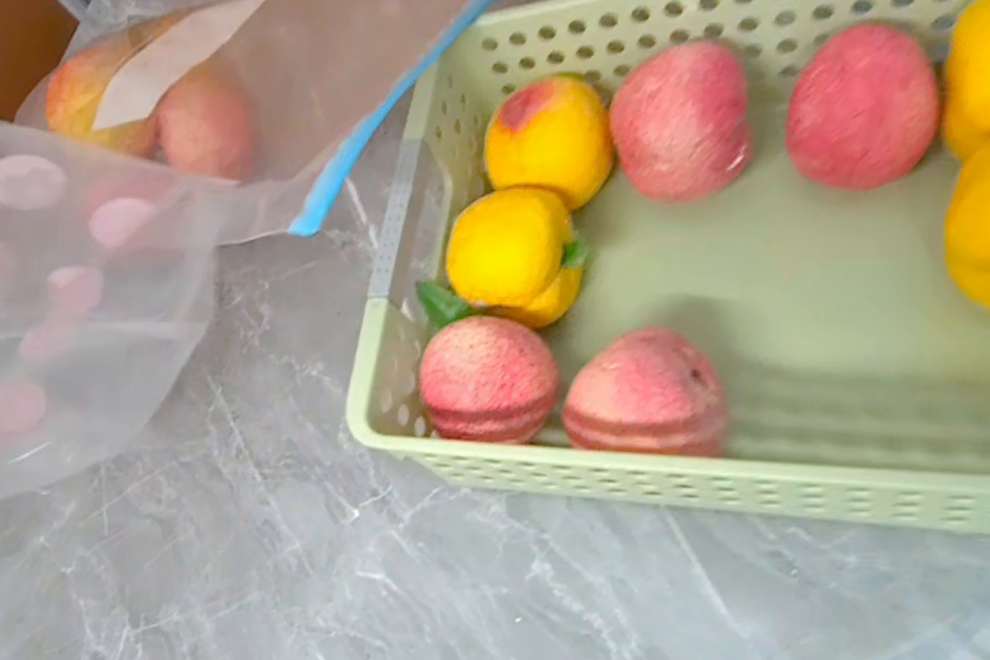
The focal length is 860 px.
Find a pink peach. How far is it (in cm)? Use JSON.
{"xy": [681, 130], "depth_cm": 37.2}
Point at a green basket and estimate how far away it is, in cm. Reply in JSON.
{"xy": [910, 412], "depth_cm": 34.1}
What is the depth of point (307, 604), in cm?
43.4
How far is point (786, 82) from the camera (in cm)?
40.3
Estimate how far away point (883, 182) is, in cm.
37.7
